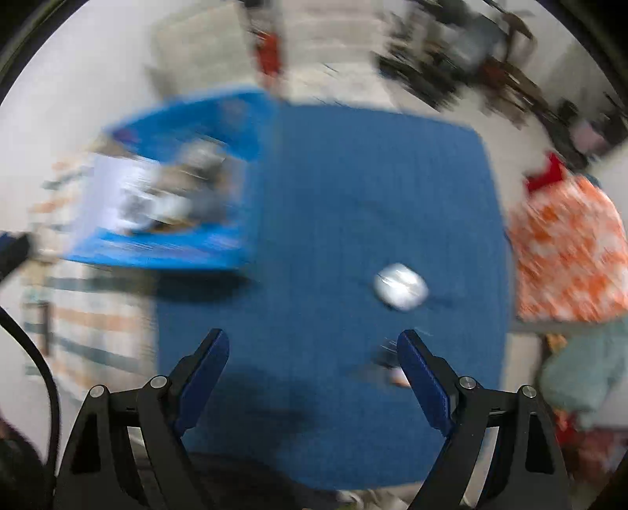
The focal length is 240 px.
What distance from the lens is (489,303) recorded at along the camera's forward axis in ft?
1.015

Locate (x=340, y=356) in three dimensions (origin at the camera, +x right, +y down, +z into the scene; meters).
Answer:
(0.039, 0.120, 0.304)

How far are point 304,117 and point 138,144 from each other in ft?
1.010

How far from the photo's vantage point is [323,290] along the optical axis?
319mm

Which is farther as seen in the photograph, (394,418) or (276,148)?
(276,148)

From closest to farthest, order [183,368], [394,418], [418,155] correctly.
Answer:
[183,368]
[394,418]
[418,155]

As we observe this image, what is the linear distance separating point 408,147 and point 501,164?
148.0 centimetres

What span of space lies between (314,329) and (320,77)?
94.5cm

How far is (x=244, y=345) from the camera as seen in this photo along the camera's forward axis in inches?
12.14

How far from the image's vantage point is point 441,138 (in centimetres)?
35.4

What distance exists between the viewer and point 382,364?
0.301 metres

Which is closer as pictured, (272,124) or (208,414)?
(208,414)

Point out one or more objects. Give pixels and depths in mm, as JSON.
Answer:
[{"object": "small white case", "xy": [400, 290], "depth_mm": 297}]

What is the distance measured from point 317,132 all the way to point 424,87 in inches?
55.90

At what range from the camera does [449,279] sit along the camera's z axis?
317mm

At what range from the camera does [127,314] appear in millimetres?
316

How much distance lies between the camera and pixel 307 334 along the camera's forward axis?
1.017ft

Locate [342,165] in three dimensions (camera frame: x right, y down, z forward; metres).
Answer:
(0.049, -0.154, 0.348)
